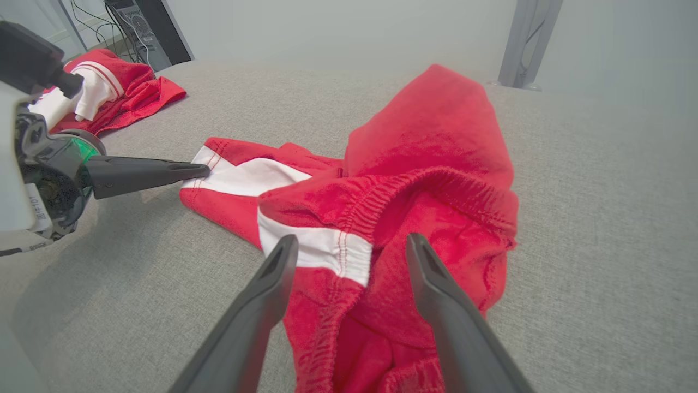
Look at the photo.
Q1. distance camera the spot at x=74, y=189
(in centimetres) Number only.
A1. 18.3

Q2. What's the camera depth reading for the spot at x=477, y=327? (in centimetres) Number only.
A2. 6.7

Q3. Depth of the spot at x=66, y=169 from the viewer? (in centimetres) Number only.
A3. 17.8

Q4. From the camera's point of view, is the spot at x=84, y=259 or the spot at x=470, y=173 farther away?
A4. spot at x=84, y=259

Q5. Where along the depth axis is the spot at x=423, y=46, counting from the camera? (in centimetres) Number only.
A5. 57.7

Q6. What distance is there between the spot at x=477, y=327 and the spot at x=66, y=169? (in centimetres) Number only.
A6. 26.2

